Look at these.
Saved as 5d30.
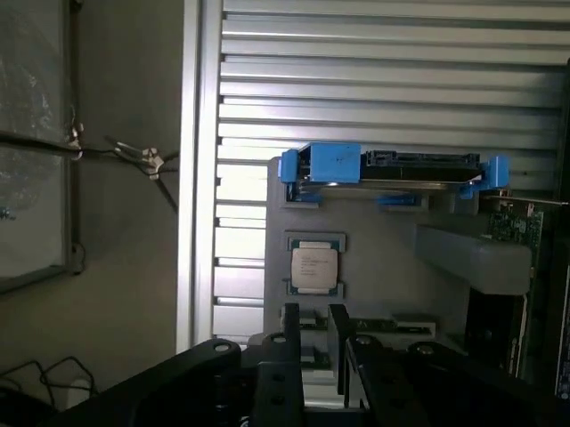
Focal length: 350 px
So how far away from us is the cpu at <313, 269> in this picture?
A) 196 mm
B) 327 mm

B) 327 mm

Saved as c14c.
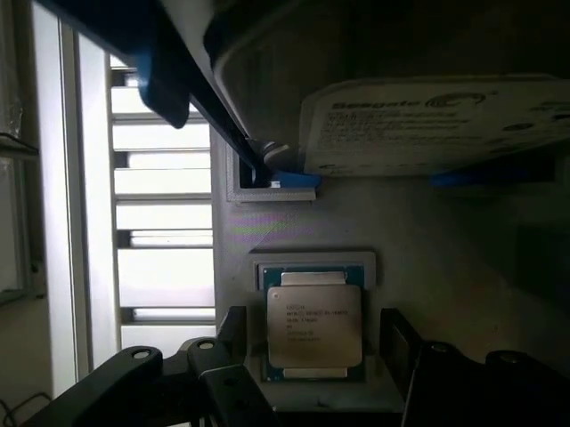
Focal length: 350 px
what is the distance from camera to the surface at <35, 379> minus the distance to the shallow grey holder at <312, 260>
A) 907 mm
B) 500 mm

A) 907 mm

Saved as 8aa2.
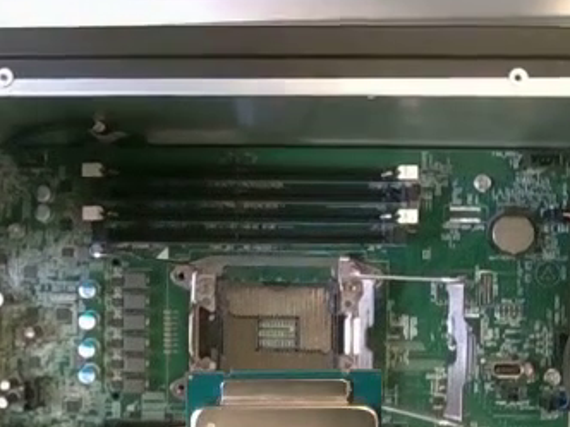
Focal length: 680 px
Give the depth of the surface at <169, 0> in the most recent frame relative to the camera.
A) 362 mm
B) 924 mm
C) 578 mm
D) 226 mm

A) 362 mm

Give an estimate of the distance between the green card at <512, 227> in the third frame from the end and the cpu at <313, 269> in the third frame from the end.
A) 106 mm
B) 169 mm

B) 169 mm

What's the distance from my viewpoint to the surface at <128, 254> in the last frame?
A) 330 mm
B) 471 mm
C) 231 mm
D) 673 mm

A) 330 mm

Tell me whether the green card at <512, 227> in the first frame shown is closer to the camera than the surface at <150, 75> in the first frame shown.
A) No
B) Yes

B) Yes

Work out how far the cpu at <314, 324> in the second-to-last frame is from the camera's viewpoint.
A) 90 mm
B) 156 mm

B) 156 mm

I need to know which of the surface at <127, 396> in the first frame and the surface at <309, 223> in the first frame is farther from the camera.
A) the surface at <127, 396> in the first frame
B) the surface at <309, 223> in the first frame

B) the surface at <309, 223> in the first frame

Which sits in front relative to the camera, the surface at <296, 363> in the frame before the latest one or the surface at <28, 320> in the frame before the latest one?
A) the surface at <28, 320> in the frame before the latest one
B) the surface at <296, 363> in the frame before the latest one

B) the surface at <296, 363> in the frame before the latest one

